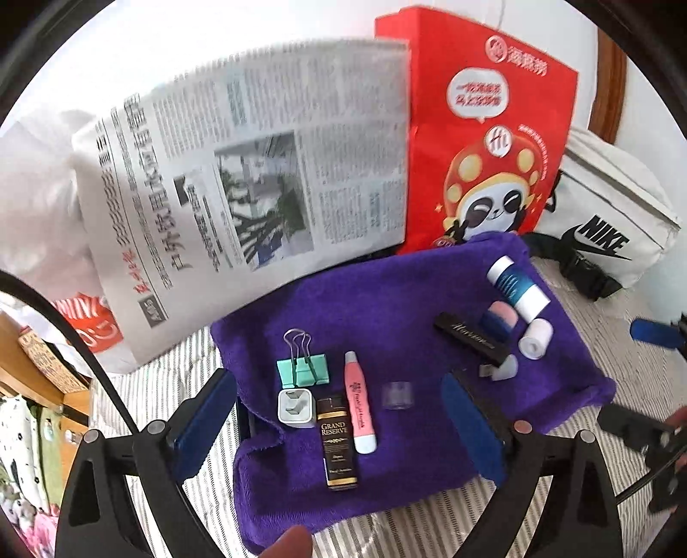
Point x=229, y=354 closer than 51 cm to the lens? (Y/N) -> Y
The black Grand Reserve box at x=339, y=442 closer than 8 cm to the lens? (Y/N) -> N
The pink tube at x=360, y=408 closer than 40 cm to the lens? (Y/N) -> Y
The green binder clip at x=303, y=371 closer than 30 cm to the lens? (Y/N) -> Y
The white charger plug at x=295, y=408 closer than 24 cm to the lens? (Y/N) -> Y
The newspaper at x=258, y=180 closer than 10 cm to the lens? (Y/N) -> N
